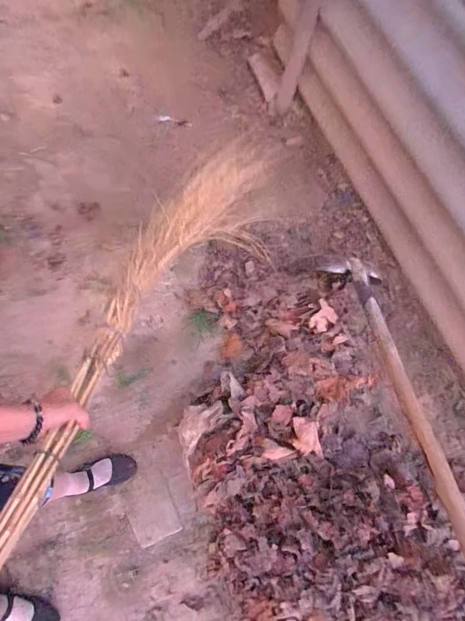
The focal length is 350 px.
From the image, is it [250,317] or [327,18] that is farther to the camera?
[327,18]

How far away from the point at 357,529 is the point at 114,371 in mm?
883

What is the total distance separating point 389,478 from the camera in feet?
3.144

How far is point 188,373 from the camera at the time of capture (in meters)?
1.230

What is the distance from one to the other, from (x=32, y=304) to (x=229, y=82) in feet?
4.730

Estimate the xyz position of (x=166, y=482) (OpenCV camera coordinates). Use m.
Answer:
(-0.218, 0.573, 1.061)

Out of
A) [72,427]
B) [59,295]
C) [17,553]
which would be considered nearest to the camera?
[72,427]

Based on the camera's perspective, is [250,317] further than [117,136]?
No

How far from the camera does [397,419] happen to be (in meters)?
1.199

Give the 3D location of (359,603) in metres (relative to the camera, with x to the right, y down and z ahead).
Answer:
(0.278, 0.641, 0.694)

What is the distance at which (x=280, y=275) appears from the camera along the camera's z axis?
4.151 ft

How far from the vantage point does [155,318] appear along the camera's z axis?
1.267 m

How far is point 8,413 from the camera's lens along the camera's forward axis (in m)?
0.429

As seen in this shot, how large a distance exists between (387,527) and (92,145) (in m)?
1.839

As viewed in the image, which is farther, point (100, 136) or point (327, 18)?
point (100, 136)

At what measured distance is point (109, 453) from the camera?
42.23 inches

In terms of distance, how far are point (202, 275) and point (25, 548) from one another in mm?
1077

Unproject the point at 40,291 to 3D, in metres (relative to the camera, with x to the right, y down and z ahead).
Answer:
(-0.705, -0.058, 1.250)

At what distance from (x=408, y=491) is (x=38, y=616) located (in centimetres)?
113.0

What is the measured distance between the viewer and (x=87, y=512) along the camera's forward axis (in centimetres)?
98.9

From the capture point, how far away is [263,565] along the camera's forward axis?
0.739 meters

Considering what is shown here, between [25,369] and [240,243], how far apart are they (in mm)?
887

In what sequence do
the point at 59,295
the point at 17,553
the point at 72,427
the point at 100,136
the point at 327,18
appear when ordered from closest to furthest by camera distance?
the point at 72,427 < the point at 17,553 < the point at 59,295 < the point at 327,18 < the point at 100,136
